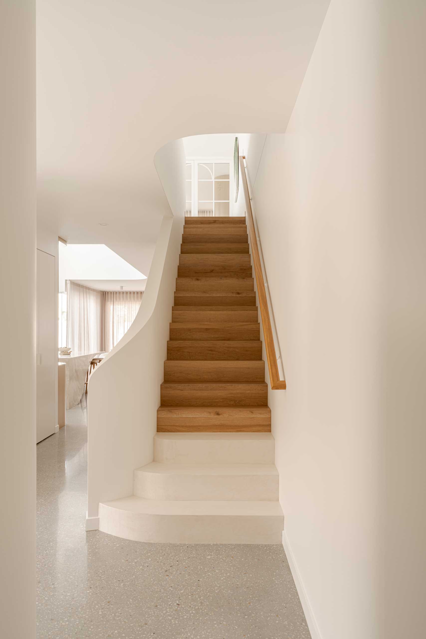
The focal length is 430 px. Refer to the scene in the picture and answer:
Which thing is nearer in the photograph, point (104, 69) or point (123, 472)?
point (104, 69)

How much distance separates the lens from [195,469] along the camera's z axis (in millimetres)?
2955

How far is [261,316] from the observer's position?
308cm

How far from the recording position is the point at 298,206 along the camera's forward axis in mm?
2158

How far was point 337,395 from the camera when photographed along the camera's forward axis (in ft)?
4.86

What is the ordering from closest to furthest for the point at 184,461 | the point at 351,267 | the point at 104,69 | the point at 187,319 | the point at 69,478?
1. the point at 351,267
2. the point at 104,69
3. the point at 184,461
4. the point at 69,478
5. the point at 187,319

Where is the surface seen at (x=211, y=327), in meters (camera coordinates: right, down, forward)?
(-0.01, 0.08, 4.32)

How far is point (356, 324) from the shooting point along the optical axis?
129 centimetres

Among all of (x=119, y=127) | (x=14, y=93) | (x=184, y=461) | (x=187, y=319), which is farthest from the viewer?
(x=187, y=319)

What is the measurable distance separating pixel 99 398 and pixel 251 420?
3.99 ft

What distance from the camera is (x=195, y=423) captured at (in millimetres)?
3367

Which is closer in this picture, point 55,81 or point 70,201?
point 55,81

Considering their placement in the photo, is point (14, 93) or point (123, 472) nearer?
point (14, 93)

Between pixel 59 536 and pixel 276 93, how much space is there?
287 cm

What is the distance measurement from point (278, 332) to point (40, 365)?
3248mm

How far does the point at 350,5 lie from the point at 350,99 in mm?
302

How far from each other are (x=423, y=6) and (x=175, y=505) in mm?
2701

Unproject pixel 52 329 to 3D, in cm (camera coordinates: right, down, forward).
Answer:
(-202, 12, 538)

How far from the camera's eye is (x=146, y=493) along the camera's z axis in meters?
2.89

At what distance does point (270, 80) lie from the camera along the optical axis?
81.1 inches

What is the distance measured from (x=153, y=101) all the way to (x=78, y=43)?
21.0 inches

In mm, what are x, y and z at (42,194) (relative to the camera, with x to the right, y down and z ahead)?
(-1507, -1103, 3771)

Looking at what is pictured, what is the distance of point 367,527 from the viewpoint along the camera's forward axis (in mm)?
1191
